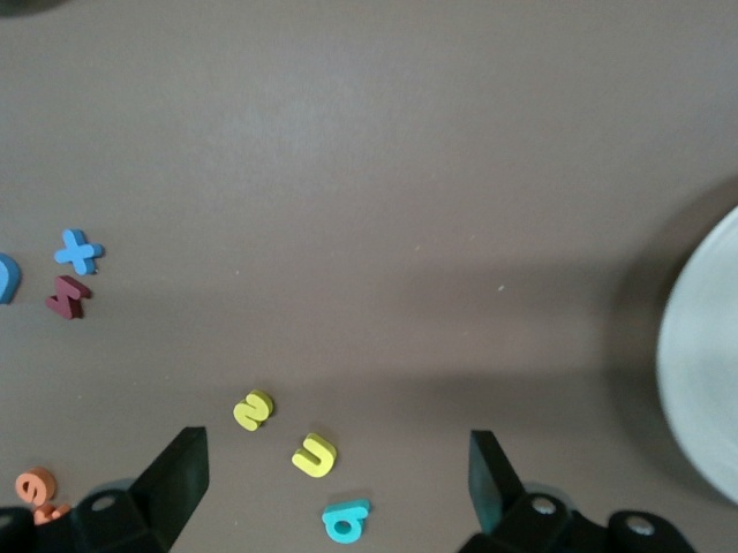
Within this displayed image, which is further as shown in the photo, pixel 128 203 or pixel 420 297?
pixel 128 203

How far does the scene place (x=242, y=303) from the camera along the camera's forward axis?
0.28 meters

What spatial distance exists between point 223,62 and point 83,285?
0.574ft

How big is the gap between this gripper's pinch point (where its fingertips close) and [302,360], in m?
0.12

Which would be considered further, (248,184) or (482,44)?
(248,184)

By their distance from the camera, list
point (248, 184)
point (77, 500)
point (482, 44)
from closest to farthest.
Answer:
point (482, 44) → point (248, 184) → point (77, 500)

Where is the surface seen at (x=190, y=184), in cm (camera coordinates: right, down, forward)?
(-11.2, -5.8, 27.6)

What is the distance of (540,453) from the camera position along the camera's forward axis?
0.27m

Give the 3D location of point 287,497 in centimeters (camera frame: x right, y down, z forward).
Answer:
(-5.8, 15.0, 30.4)

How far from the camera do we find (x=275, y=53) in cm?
25.4

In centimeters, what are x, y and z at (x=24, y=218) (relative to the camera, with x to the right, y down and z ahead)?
(-23.6, -4.1, 30.0)

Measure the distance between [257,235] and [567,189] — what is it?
7.12 inches

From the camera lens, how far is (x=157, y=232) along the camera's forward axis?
0.28 meters

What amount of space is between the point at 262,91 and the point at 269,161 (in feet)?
0.13

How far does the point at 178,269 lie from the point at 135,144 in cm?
8.2

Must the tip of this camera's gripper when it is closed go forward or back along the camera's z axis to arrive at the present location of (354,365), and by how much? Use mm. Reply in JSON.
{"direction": "forward", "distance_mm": 115}

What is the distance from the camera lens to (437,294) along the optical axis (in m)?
0.26

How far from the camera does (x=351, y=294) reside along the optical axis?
271 millimetres

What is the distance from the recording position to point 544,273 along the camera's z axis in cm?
25.0

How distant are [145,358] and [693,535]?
1.178 ft

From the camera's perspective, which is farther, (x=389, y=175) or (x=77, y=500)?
(x=77, y=500)

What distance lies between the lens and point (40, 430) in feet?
1.08

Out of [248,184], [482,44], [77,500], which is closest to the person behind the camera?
[482,44]

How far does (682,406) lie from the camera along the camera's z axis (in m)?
0.23

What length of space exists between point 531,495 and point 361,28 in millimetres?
238

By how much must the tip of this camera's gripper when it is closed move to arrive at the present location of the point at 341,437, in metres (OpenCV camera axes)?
(-0.009, 0.043, 0.125)

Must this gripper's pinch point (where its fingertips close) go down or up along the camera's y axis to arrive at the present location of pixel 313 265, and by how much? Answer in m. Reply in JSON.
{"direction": "up", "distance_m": 0.068}
